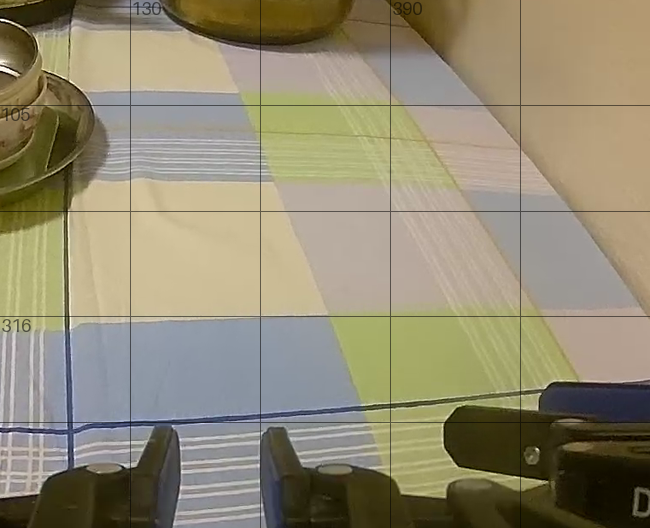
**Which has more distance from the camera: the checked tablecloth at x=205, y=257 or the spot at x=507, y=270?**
the spot at x=507, y=270

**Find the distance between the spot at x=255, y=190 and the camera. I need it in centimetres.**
51.9 cm

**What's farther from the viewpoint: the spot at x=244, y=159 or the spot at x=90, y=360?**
the spot at x=244, y=159

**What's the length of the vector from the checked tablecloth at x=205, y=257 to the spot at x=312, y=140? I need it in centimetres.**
19.4 cm

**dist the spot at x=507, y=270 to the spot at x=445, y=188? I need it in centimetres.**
10.7 cm

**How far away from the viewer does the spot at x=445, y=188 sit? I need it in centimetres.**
58.2 cm

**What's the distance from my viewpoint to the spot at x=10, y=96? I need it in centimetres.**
40.9 cm

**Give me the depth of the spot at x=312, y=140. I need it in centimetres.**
59.1 cm

